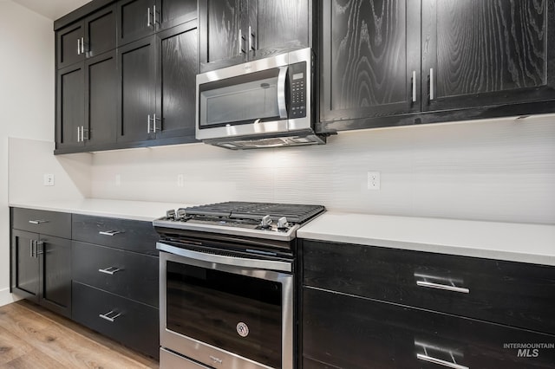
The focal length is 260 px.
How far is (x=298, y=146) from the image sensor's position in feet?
6.03

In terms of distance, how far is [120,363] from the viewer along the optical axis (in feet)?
5.44

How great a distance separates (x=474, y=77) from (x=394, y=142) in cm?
50

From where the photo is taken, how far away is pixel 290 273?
3.82 feet

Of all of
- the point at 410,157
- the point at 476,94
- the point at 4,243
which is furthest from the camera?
the point at 4,243

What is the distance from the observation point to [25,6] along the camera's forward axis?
2.45 metres

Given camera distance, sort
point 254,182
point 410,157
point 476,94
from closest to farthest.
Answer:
point 476,94
point 410,157
point 254,182

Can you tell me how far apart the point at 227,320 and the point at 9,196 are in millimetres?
2468

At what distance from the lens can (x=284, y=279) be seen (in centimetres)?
117

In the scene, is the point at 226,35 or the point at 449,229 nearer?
the point at 449,229

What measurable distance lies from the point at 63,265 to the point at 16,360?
61 centimetres

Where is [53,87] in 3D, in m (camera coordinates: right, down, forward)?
(-2.25, -0.97, 2.65)

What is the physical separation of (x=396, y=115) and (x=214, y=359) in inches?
60.2

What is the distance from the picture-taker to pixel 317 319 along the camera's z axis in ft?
3.76

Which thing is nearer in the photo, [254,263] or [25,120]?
[254,263]

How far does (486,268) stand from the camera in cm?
88

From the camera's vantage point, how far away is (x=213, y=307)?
1.36m

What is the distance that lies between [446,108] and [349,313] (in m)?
1.01

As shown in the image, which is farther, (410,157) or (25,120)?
(25,120)

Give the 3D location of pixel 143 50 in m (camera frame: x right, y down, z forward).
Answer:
(-1.04, -1.04, 2.06)

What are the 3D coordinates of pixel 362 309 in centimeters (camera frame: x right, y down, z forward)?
(34, 50, 106)

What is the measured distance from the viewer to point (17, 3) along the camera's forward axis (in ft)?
7.88

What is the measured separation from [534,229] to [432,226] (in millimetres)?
424
